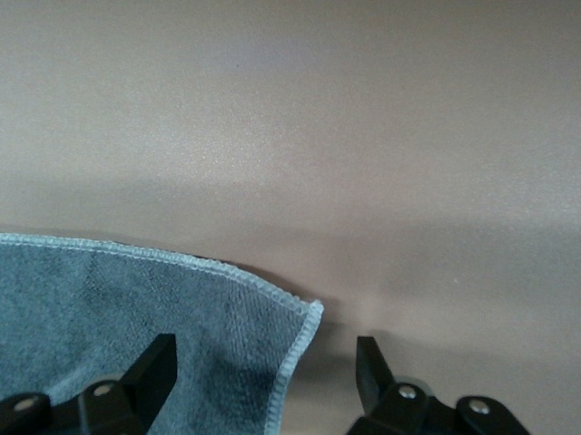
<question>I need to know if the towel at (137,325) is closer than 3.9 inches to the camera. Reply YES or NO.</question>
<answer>NO.</answer>
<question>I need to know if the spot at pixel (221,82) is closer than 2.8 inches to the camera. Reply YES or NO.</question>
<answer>NO.</answer>
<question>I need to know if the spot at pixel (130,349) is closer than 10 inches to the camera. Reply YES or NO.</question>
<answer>YES.</answer>
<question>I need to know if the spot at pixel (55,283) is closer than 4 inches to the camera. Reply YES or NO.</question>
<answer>NO.</answer>
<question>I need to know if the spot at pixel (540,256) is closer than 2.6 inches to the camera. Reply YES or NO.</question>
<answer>NO.</answer>
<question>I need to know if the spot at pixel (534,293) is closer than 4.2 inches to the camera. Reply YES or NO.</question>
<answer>NO.</answer>
